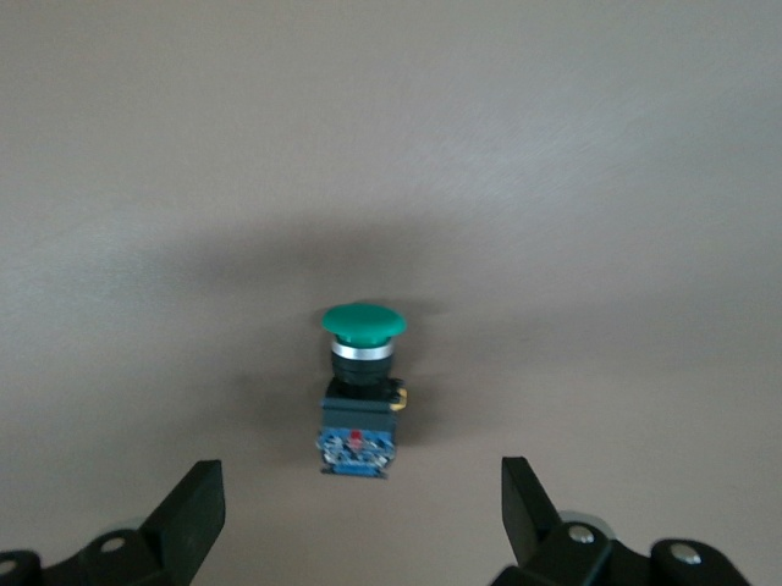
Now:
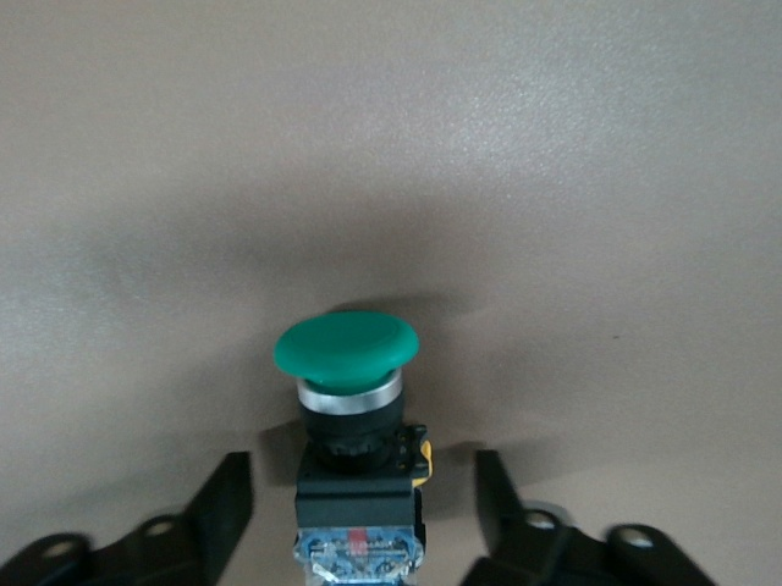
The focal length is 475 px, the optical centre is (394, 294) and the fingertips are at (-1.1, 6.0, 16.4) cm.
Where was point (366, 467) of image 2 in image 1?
[365, 394]
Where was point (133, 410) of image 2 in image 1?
[212, 355]
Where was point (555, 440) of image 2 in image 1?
[491, 396]
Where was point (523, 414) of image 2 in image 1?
[471, 378]
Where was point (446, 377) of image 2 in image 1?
[420, 352]
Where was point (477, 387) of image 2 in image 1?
[440, 361]
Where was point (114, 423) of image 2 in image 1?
[198, 361]
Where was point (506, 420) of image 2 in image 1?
[457, 382]
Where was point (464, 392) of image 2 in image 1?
[431, 363]
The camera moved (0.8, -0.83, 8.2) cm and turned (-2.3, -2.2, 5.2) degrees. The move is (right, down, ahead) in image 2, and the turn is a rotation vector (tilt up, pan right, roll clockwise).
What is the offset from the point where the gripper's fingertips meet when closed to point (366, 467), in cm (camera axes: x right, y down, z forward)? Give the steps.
Same point in image 1: (365, 394)
Lens distortion: small
Corrected for the turn = (365, 394) rotated by (2.3, 2.2, -5.2) degrees = (392, 376)
Shift in y = 376 - 467 = -91 px
Pixels from centre = 376 - 294 = 82 px
Depth = (focal length * move down - pixels from centre * move ahead) / shift = (475 * (-0.83) - 82 * 8.2) / (-91) = (-394.25 - 672.4) / (-91) = -1066.65 / (-91) = 11.7 cm
Right of the camera = (x - centre x) * depth / focal length = (366 - 394) * 11.7 / 475 = -0.7 cm
Down from the camera = (y - centre y) * depth / focal length = (467 - 294) * 11.7 / 475 = 4.3 cm
Offset = (right, down, depth) - fingertips = (-0.7, 4.3, 11.7) - (-1.1, 6.0, 16.4) = (0.4, -1.7, -4.7) cm
Between the fingers? no
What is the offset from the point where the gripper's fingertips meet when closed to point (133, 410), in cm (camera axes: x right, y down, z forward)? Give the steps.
Same point in image 1: (212, 355)
Lens distortion: small
Corrected for the turn = (212, 355) rotated by (2.3, 2.2, -5.2) degrees = (239, 350)
Shift in x = 239 - 133 = 106 px
Pixels from centre = 239 - 394 = -155 px
Depth = (focal length * move right - pixels from centre * move ahead) / shift = (475 * 0.8 - (-155) * 8.2) / 106 = (380 - (-1271)) / 106 = 1651 / 106 = 15.6 cm
Right of the camera ~ -8.7 cm
Down from the camera ~ 3.9 cm
Offset = (right, down, depth) - fingertips = (-8.7, 3.9, 15.6) - (-1.1, 6.0, 16.4) = (-7.6, -2.1, -0.8) cm
Between the fingers? no
